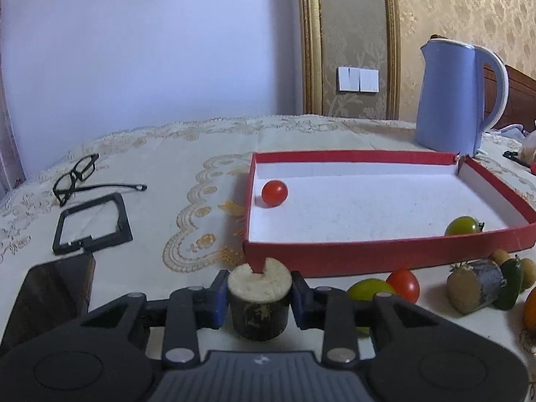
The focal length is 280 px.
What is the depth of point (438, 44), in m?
0.37
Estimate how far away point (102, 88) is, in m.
0.82
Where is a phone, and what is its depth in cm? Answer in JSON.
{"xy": [54, 293], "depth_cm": 16.7}
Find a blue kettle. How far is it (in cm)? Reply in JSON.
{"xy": [452, 123], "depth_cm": 41.2}
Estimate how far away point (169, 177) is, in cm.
37.6
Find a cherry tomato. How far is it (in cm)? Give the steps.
Position in the image: (273, 193)
Endpoints: (264, 201), (284, 184)
Span in the image = sqrt((284 - 264)^2 + (201 - 184)^2) = 26 px
Physical span ≈ 2.8 cm
Depth = focal length * physical span / span in the image = 280 * 2.8 / 26 = 30.2 cm
